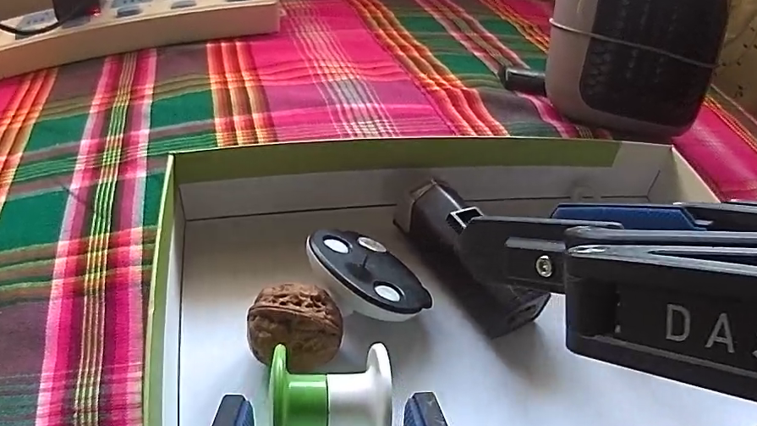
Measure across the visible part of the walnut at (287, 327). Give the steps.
Real span ≈ 2.9 cm
Opposite edges: (247, 327), (342, 327)
Span in pixels = 342 - 247 = 95 px
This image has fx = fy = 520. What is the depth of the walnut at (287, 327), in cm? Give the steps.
Distance = focal length · real span / span in pixels = 520 · 2.9 / 95 = 15.9 cm
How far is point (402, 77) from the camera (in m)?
0.314
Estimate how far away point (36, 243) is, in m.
0.203
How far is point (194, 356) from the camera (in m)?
0.169
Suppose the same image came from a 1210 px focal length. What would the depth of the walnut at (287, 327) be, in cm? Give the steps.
Distance = focal length · real span / span in pixels = 1210 · 2.9 / 95 = 36.9 cm
